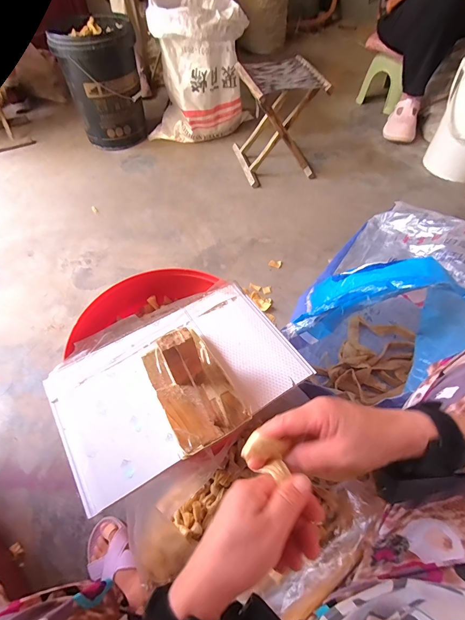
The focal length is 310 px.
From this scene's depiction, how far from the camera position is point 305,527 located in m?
0.24

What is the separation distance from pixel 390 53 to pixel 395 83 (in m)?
0.11

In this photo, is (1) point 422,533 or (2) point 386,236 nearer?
(1) point 422,533

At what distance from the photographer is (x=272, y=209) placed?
46.14 inches

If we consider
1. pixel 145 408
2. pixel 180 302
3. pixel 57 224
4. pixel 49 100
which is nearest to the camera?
pixel 145 408

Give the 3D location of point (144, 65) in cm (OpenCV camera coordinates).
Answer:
(-48.4, -131.5, 178.2)

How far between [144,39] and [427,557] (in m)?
2.26

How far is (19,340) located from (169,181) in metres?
0.82

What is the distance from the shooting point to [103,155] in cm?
140.0

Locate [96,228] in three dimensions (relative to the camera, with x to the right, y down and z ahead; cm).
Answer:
(-50.3, -29.2, 113.0)

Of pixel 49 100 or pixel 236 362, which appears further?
pixel 49 100

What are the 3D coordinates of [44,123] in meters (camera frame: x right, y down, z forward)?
(-0.934, -0.907, 1.556)

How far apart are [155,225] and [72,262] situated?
0.32 metres

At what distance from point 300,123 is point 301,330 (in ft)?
4.37

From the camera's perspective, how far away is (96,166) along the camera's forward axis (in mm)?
1358

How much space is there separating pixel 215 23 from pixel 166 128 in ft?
1.36

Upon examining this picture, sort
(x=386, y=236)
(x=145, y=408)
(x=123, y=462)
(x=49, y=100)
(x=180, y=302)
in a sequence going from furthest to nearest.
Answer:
(x=49, y=100)
(x=386, y=236)
(x=180, y=302)
(x=145, y=408)
(x=123, y=462)

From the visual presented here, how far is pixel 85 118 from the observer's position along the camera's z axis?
4.440 feet

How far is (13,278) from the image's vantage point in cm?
99.5

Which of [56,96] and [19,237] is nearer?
[19,237]

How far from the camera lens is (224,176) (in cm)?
128.9

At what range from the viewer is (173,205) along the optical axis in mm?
1193

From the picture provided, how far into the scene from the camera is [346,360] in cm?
77.6
